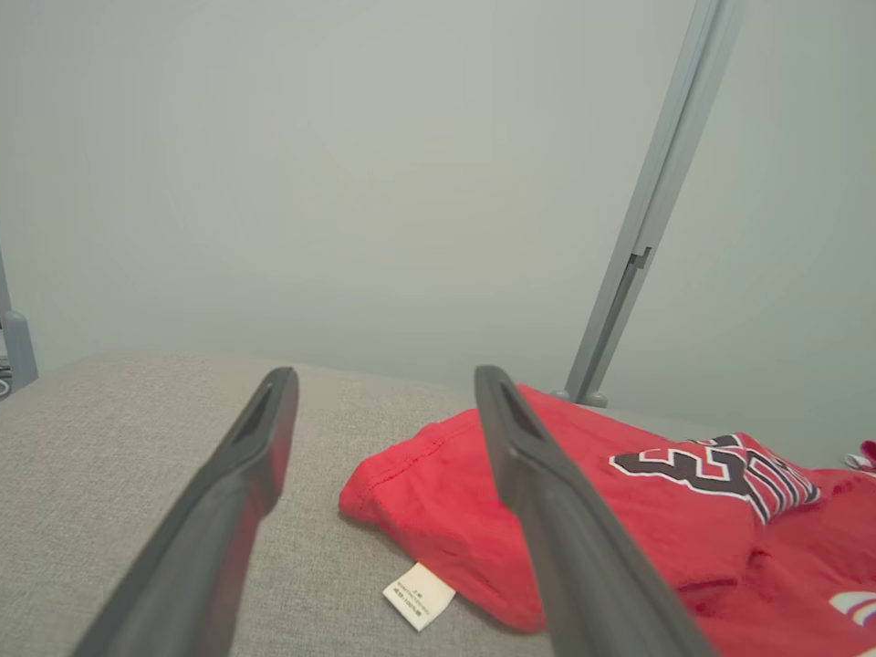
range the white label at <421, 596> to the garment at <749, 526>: 0.19 metres
